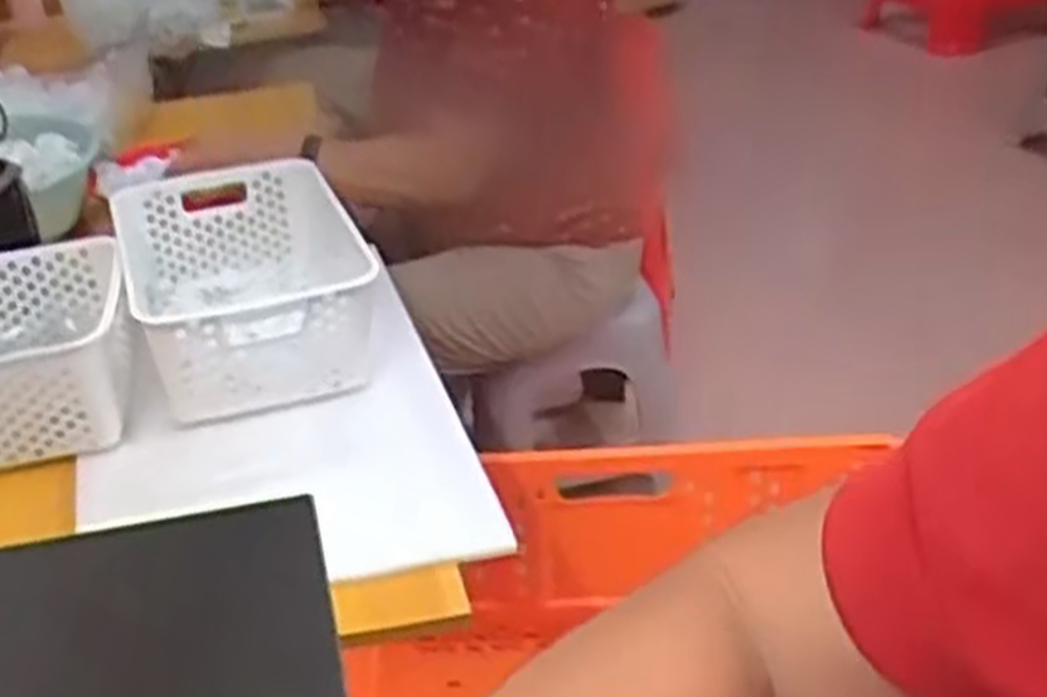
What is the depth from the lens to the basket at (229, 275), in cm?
113.4
